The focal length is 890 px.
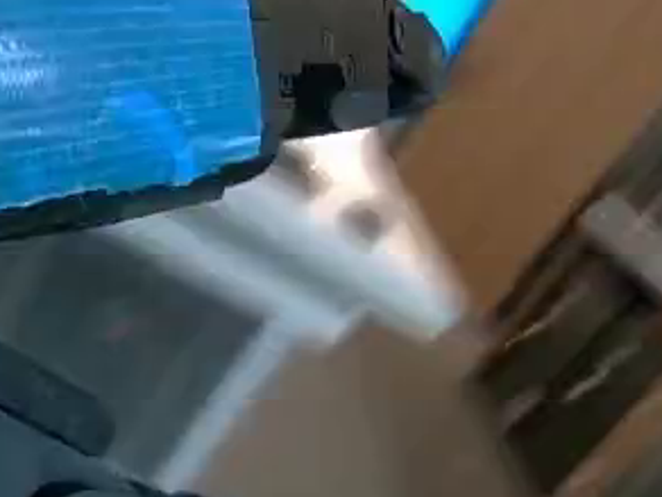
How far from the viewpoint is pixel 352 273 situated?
923mm

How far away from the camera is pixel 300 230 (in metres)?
0.911

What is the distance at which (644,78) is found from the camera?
3027 mm

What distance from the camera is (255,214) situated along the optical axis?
35.61 inches

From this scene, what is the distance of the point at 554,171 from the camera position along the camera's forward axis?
3185 mm

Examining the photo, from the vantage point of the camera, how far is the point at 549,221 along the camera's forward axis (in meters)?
3.187

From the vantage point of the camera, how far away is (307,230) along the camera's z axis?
912 mm
